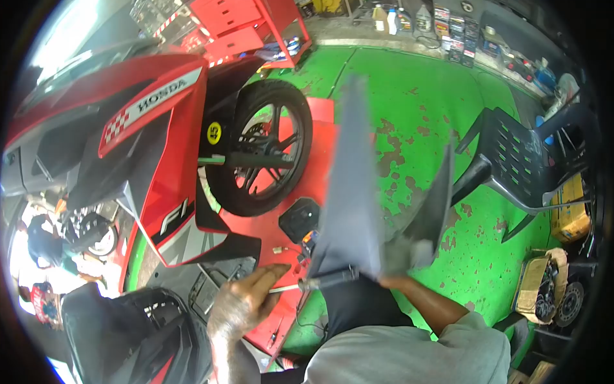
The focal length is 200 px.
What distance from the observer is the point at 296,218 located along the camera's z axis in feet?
2.625

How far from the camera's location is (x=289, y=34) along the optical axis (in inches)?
67.36

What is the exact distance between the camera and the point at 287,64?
1.275m

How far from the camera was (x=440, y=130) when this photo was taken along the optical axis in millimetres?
895

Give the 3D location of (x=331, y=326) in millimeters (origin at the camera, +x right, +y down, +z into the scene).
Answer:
(69, 380, 465)

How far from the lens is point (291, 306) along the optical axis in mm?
682

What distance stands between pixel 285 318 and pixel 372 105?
3.852ft

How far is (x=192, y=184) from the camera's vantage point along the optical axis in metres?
0.273

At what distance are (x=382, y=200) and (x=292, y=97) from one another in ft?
1.925

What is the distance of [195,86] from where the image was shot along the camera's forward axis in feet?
0.772

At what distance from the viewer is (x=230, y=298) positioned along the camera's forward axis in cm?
23.8

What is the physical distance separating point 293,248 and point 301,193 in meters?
0.229

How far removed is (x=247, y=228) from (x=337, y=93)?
1005mm

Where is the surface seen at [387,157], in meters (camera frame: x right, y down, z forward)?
(0.408, -0.175, 0.935)

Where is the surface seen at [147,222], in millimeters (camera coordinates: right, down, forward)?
(-212, 40, 197)

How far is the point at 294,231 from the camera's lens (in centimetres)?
77.9
